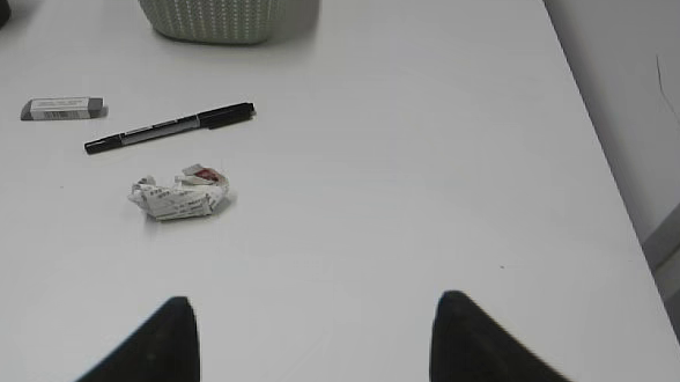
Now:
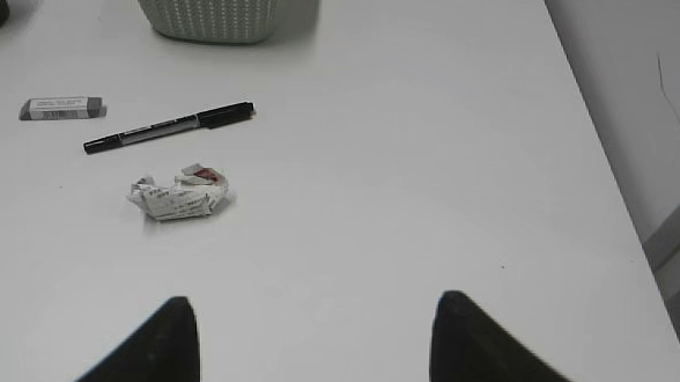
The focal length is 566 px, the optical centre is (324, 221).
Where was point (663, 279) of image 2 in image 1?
[662, 279]
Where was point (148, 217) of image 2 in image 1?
[149, 217]
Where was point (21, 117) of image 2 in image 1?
[22, 117]
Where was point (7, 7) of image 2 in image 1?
[8, 7]
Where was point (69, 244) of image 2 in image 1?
[70, 244]
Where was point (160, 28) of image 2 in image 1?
[160, 28]
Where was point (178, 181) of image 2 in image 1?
[179, 181]
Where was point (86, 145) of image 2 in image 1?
[87, 145]
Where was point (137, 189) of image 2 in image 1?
[137, 189]
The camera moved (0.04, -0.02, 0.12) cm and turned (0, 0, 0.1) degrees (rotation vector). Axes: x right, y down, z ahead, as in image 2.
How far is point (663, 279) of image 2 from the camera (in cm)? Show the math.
Same point in image 1: (662, 279)
Lens distortion: small
Corrected for the turn = (662, 279) rotated by (0, 0, -0.1) degrees = (662, 278)
Disparity in x = 662 - 663 = -1 px, too small to triangulate
Depth ~ 43.5 cm
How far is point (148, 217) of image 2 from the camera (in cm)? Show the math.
Same point in image 1: (149, 217)
Lens distortion: small
Corrected for the turn = (149, 217) rotated by (0, 0, -0.1) degrees = (149, 217)
Disparity in x = 149 - 148 = 1 px, too small to triangulate
Depth ~ 41.0 cm
